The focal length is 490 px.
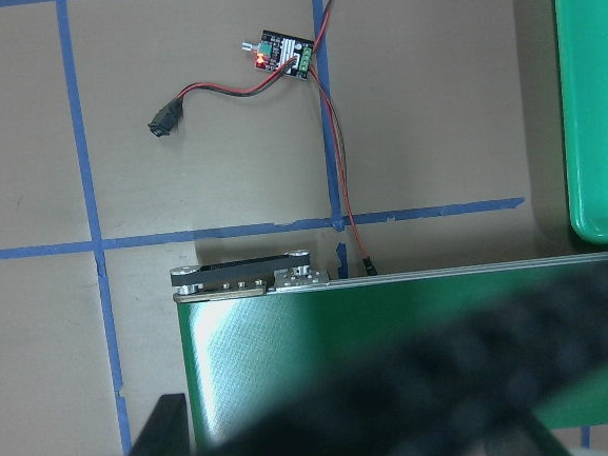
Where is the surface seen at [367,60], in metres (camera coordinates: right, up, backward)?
(0.059, 0.157, -0.462)

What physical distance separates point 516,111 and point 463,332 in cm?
36.9

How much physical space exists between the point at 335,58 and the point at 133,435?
1.480 ft

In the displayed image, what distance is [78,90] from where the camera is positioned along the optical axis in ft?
1.516

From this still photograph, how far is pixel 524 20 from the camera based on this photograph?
45.7 centimetres

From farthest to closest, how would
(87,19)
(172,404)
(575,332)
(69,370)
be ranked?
(69,370) → (87,19) → (575,332) → (172,404)

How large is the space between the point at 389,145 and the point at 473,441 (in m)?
0.365

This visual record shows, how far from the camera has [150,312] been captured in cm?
50.6

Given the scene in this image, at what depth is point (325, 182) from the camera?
0.484 m

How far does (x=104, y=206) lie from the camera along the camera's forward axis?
19.06 inches

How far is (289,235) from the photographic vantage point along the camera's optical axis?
493mm

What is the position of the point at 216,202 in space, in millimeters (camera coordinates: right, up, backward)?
(-86, 25, -485)

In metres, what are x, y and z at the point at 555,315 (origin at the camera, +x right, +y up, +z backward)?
(0.100, -0.035, -0.197)

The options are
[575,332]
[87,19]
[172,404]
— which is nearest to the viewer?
[172,404]

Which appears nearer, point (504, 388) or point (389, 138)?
point (504, 388)

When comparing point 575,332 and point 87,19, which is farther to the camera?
point 87,19

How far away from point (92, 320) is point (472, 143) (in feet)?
1.384

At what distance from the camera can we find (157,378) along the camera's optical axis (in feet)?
1.706

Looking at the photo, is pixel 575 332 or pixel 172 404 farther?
pixel 575 332

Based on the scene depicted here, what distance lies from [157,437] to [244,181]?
14.76 inches

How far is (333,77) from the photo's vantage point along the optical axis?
46.4cm

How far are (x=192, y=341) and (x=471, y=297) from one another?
24.0cm

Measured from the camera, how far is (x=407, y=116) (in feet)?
1.551
